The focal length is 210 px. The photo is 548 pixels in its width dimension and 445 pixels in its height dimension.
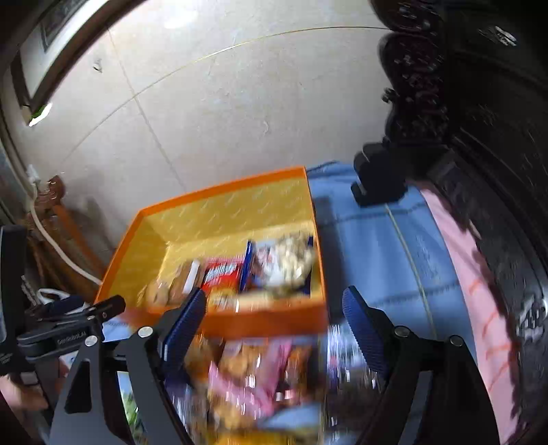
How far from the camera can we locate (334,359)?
176mm

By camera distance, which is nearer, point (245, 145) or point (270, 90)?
point (270, 90)

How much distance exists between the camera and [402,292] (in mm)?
240

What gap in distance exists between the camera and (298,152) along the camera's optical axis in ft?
1.272

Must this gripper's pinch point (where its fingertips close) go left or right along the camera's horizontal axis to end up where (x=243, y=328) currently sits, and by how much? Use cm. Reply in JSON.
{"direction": "left", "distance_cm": 3.3}

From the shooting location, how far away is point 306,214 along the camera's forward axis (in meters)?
0.359

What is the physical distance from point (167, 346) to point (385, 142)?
359 mm

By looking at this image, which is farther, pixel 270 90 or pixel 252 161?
pixel 252 161

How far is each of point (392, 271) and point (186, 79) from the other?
45.8cm

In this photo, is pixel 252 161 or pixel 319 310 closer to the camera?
pixel 319 310

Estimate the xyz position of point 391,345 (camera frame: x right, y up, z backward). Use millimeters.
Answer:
(44, -43, -63)

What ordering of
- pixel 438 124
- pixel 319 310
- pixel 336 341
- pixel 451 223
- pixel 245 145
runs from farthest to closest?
pixel 245 145
pixel 451 223
pixel 438 124
pixel 336 341
pixel 319 310

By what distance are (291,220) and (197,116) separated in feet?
0.863

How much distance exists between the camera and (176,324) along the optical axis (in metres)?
0.075

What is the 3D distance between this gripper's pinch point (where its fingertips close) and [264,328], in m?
0.082

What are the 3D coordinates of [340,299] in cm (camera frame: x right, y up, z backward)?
(8.7, -8.9, -26.2)

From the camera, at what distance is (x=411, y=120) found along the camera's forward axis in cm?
24.2

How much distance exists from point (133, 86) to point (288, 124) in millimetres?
320

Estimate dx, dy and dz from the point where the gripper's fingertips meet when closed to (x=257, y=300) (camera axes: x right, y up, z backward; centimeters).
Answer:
(-2.1, -3.9, -9.6)

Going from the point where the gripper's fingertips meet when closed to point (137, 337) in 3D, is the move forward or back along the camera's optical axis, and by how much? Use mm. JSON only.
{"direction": "back", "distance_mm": 68}

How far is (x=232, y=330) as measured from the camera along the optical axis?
0.196 meters

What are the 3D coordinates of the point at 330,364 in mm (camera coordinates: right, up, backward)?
(55, -132, -175)

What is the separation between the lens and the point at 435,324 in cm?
19.2

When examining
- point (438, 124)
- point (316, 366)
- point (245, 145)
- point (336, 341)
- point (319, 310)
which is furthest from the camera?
point (245, 145)

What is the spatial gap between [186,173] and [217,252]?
19.0 cm

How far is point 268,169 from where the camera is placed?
16.47 inches

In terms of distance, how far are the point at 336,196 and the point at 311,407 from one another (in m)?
0.360
